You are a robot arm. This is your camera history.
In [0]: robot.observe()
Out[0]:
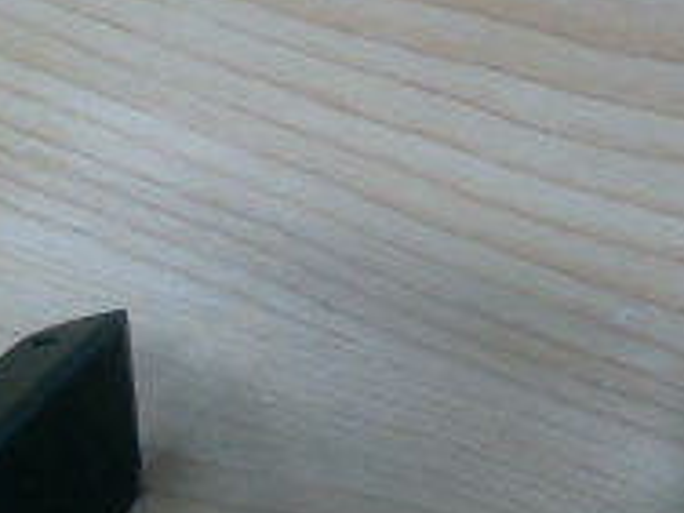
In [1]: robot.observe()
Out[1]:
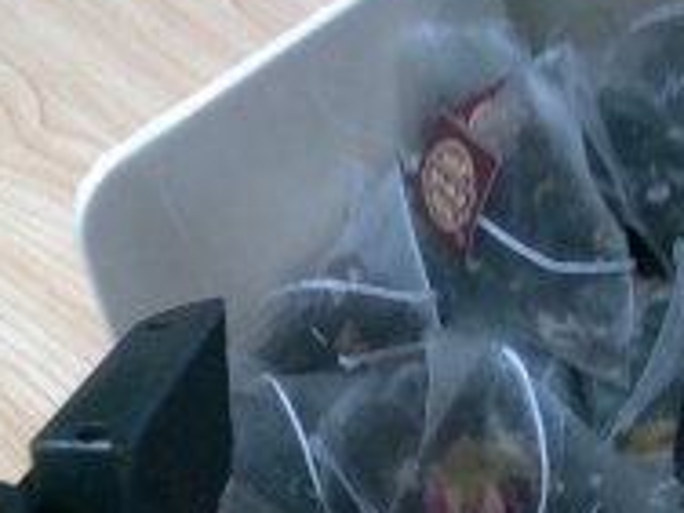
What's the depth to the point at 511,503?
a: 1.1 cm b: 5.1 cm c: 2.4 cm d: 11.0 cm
d
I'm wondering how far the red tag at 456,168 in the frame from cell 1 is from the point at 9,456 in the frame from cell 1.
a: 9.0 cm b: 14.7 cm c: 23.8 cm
b
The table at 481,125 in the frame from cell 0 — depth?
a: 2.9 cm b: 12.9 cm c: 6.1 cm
b
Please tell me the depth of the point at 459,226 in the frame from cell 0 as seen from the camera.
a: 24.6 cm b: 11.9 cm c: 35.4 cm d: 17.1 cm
b
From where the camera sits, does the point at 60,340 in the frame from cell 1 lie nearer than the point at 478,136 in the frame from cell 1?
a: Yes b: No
b
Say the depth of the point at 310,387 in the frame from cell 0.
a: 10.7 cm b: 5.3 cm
a
